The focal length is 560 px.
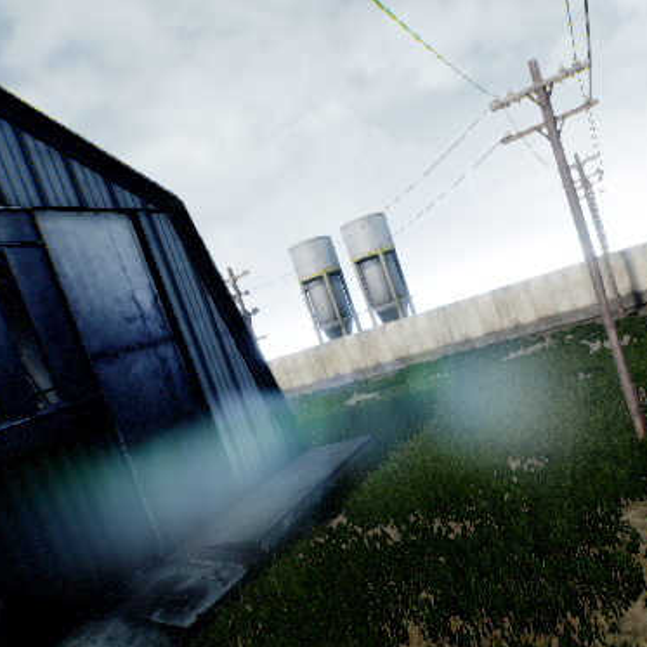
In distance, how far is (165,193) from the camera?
20.9 metres

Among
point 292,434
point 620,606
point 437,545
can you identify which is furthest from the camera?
point 292,434

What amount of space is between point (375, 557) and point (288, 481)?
746 centimetres

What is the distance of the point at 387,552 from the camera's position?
12539 mm

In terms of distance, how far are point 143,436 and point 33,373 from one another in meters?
14.1

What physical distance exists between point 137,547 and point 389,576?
788 centimetres

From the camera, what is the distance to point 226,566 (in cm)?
1471

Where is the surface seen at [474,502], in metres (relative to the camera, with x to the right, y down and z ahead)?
(3.72, 4.41, 13.08)

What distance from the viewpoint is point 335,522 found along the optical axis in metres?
15.9

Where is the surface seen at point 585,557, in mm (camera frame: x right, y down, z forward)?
(4571, 4094, 9080)

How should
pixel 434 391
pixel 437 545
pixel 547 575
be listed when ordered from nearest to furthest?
pixel 547 575
pixel 437 545
pixel 434 391

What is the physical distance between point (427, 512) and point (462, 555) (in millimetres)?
3087

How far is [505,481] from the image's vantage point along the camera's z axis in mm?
13810

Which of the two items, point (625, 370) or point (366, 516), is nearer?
point (625, 370)

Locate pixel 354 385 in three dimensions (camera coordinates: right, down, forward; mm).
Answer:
(2476, 4851, 41738)

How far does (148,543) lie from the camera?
15956 mm

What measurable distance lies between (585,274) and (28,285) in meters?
31.6

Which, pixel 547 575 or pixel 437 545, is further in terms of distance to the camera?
pixel 437 545

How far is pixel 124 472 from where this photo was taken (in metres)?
16.0

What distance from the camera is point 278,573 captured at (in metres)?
13.2

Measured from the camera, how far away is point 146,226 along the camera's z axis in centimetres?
1998

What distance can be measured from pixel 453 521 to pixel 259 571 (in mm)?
5107

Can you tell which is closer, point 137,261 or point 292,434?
point 137,261
